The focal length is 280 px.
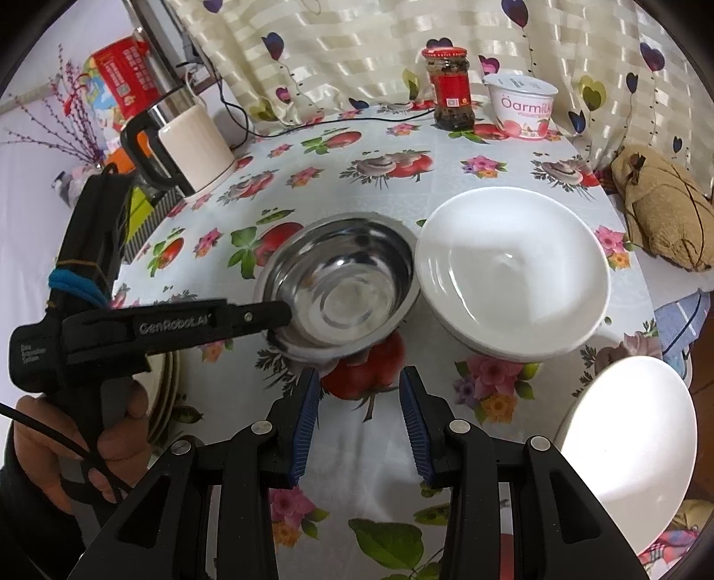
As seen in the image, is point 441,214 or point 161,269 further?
point 161,269

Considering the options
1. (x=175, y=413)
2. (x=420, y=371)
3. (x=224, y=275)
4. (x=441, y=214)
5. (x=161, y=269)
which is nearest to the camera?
(x=441, y=214)

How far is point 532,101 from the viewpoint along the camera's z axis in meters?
0.234

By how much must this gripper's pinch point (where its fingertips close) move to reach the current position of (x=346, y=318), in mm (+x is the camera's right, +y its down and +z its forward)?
(-8, -25, 69)

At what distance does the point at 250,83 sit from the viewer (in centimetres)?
40.7

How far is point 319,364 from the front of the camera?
0.202 metres

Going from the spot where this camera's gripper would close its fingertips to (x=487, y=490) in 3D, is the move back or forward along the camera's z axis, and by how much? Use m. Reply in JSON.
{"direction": "back", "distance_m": 0.080}

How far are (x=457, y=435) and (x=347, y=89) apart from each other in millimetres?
591

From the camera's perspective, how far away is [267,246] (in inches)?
11.75

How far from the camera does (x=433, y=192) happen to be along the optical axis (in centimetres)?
27.0

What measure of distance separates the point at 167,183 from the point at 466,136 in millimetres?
520

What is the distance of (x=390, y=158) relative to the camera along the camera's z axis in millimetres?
333

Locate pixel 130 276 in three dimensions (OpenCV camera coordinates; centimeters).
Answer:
(-44.7, -5.3, 40.6)

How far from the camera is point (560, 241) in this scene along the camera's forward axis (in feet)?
0.427

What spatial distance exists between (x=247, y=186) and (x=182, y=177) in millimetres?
163

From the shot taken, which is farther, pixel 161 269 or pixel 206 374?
pixel 161 269

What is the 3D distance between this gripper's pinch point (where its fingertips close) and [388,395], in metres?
0.056

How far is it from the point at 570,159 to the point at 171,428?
1.873 feet

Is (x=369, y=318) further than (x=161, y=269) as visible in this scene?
No

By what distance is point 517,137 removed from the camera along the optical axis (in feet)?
0.971

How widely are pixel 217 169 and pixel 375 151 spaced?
325 mm

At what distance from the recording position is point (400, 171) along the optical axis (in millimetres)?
308

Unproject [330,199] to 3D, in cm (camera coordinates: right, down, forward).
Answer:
(-3.2, -12.5, 31.3)

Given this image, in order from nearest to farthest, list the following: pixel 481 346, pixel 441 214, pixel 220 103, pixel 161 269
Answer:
pixel 481 346 < pixel 441 214 < pixel 161 269 < pixel 220 103

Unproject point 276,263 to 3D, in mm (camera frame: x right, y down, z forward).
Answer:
(-66, -32, 218)

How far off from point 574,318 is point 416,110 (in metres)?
0.486

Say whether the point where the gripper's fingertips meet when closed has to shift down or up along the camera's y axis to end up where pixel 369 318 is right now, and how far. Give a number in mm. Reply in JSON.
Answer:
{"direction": "up", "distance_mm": 26}
